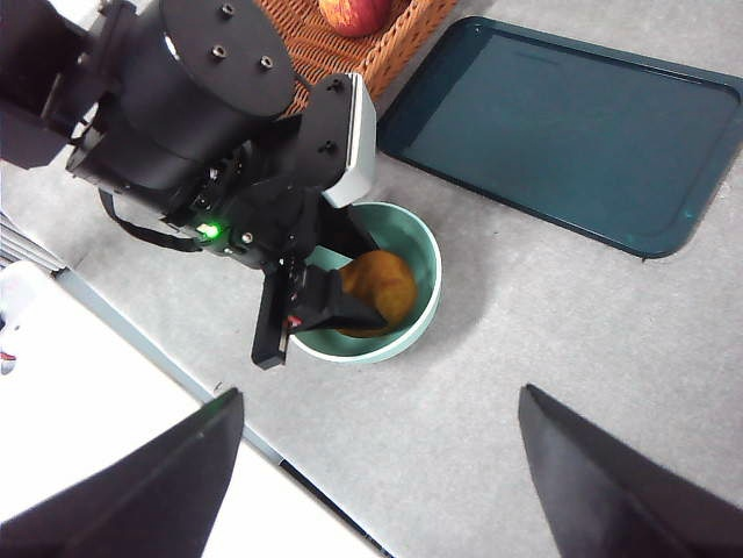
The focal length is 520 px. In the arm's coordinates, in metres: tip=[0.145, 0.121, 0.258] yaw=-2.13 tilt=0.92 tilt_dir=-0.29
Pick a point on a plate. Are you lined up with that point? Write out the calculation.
Plate: at (557, 129)
Spot straight below the gripper: (506, 507)
Gap right in the picture ≈ 0.071 m
Gap up in the picture ≈ 0.275 m
Picture right, in the arm's axes = (cos(yaw), sin(yaw)) = (cos(-2.13), sin(-2.13)) = (-0.531, -0.848)
Picture up, in the arm's axes = (-sin(yaw), cos(yaw)) = (0.848, -0.531)
Move = gap right × picture right + gap up × picture up = 0.071 × (-0.531, -0.848) + 0.275 × (0.848, -0.531) = (0.195, -0.206) m
Goal = tip + move = (0.145, 0.121) + (0.195, -0.206) = (0.340, -0.085) m
Length of the move = √(0.195² + (-0.206)²) = 0.284 m
Lined up (within 0.02 m)? 0.284 ≥ 0.02, so no
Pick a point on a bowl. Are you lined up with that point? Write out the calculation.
Bowl: at (420, 249)
Spot straight below the gripper: (506, 507)
Gap right in the picture ≈ -0.039 m
Gap up in the picture ≈ 0.169 m
Picture right, in the arm's axes = (cos(yaw), sin(yaw)) = (cos(-2.13), sin(-2.13)) = (-0.531, -0.848)
Picture up, in the arm's axes = (-sin(yaw), cos(yaw)) = (0.848, -0.531)
Move = gap right × picture right + gap up × picture up = -0.039 × (-0.531, -0.848) + 0.169 × (0.848, -0.531) = (0.164, -0.057) m
Goal = tip + move = (0.145, 0.121) + (0.164, -0.057) = (0.309, 0.064) m
Length of the move = √(0.164² + (-0.057)²) = 0.174 m
Lined up (within 0.02 m)? 0.174 ≥ 0.02, so no
